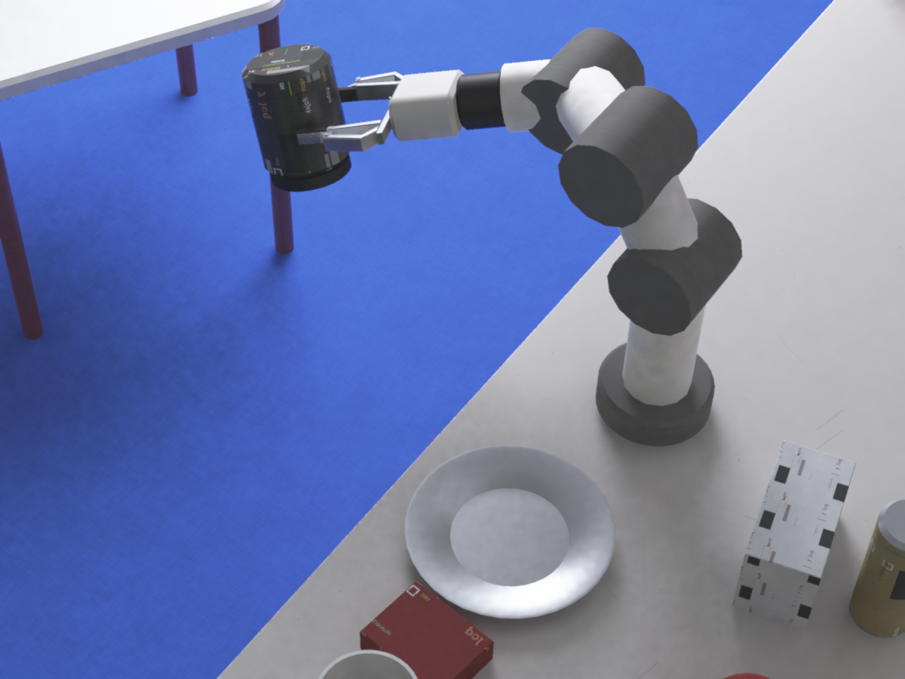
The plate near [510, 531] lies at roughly 1.6 m from the camera.
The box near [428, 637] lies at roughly 1.5 m from the camera.
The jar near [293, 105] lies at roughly 1.7 m from the camera.
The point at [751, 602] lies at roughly 1.5 m from the camera.
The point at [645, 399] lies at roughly 1.6 m from the camera.
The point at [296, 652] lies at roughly 1.5 m from the camera.
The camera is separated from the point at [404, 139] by 1.7 m.
